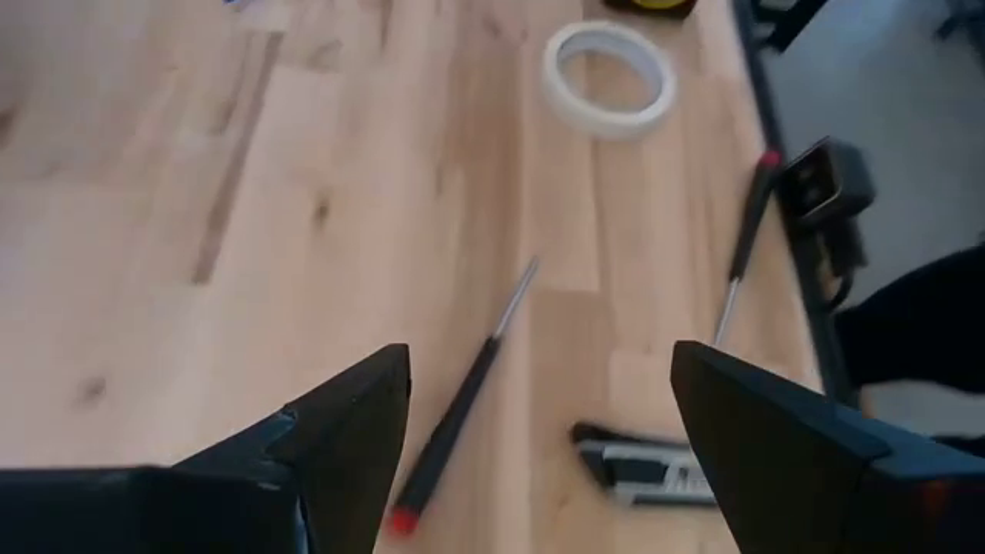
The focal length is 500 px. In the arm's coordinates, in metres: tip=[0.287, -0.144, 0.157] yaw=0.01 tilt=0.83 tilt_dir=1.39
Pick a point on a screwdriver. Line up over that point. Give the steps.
Screwdriver: pixel (460, 416)
Going straight down, the gripper lands at: (453, 459)
Error right in the image ≈ 0.002 m
Error up in the image ≈ 0.020 m
Image right, in the arm's axes = (cos(yaw), sin(yaw)) = (cos(0.01), sin(0.01)) = (1.000, 0.010)
Image up, in the arm's axes = (-sin(yaw), cos(yaw)) = (-0.010, 1.000)
Move = error right · image right + error up · image up = 0.002 · (1.000, 0.010) + 0.020 · (-0.010, 1.000) = (0.002, 0.020) m
Target = tip + move = (0.287, -0.144) + (0.002, 0.020) = (0.289, -0.124) m
Distance to move = √(0.002² + 0.020²) = 0.02010 m
Lined up to begin with (within 0.02 m)? 0.02010 ≥ 0.02, so no
